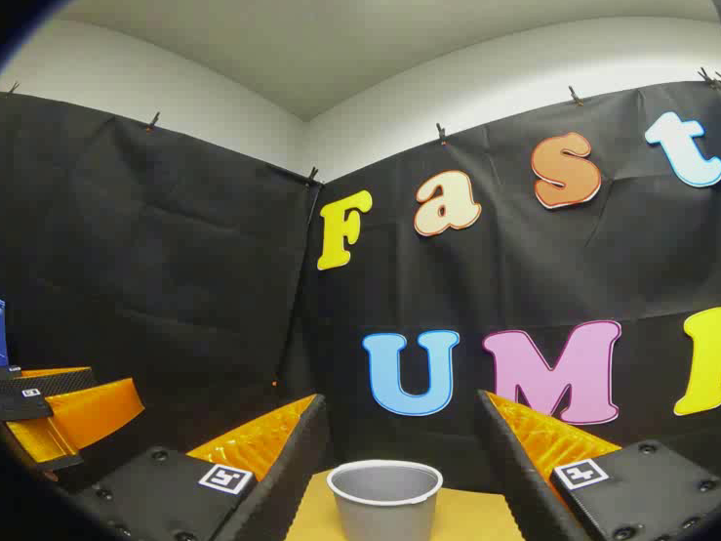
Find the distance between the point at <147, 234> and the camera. 970 millimetres
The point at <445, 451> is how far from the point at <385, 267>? 700 millimetres
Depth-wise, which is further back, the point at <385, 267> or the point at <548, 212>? the point at <385, 267>
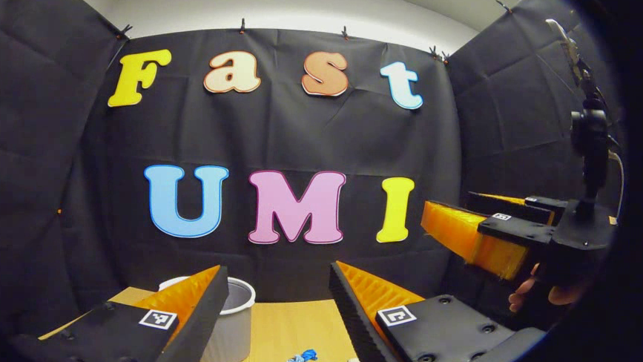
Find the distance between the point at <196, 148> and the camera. 766 millimetres
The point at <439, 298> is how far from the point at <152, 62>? 1196 millimetres
